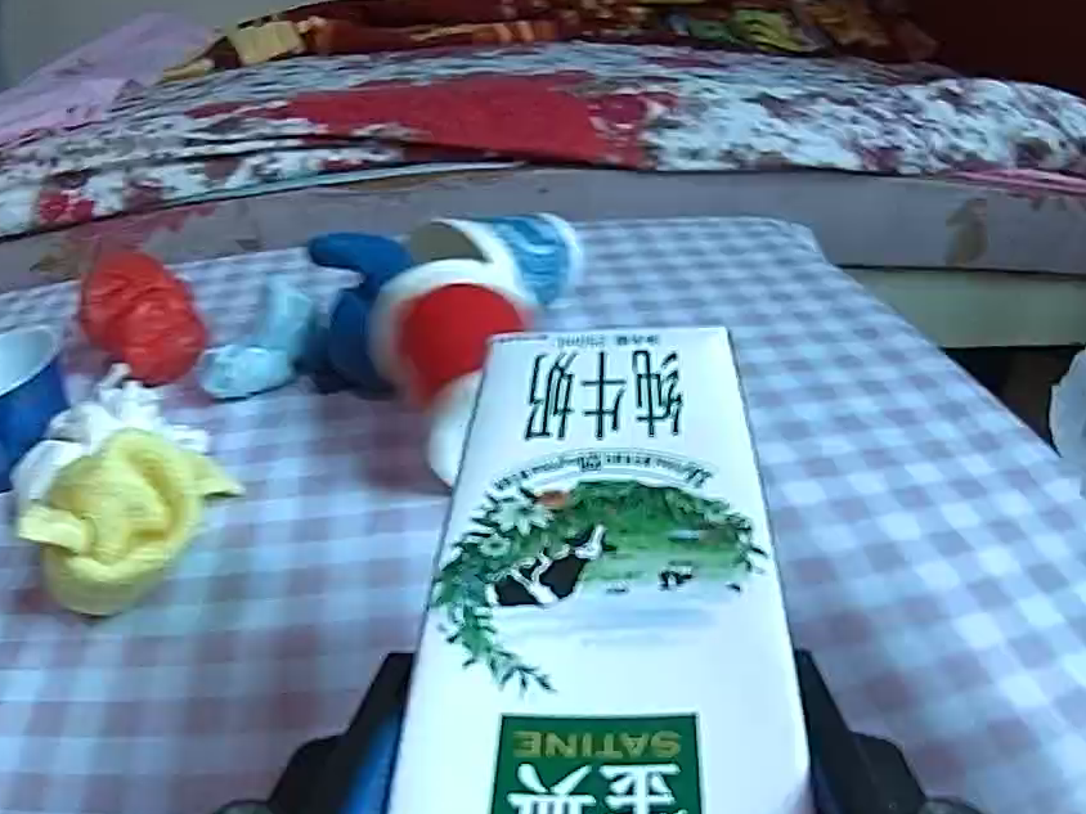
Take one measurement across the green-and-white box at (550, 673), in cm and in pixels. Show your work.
Actual size ~ 5.1 cm
Edge pixels: (412, 684), (792, 656)
Size in pixels = sqrt((792 - 412)**2 + (684 - 656)**2) = 381 px
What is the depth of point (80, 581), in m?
0.209
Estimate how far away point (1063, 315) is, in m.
0.842
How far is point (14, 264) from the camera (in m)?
0.539
